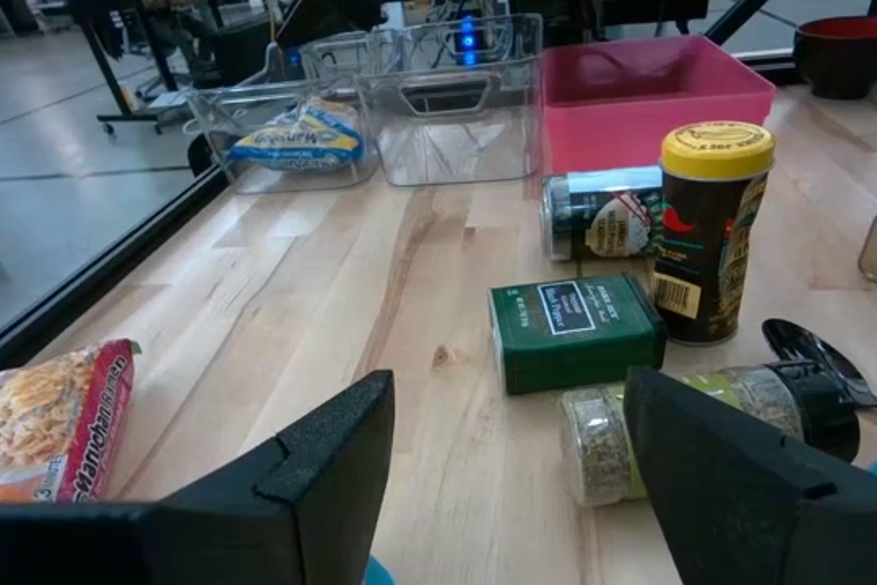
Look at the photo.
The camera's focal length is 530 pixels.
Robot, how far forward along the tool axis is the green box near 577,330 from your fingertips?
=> ~0.141 m
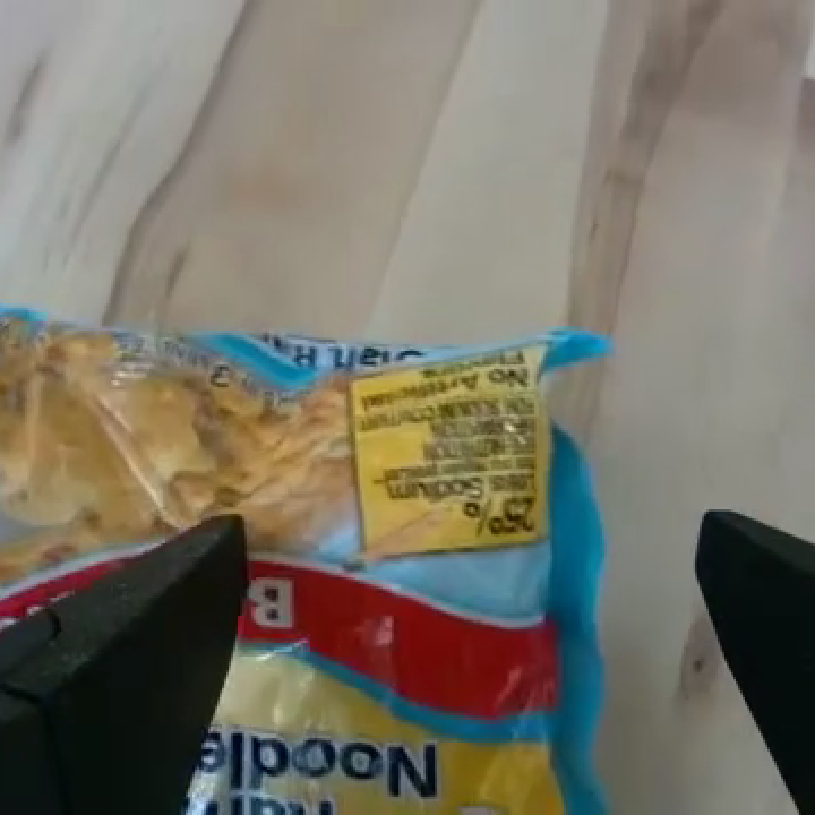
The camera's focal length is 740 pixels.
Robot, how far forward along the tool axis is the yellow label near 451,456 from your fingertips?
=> ~0.012 m
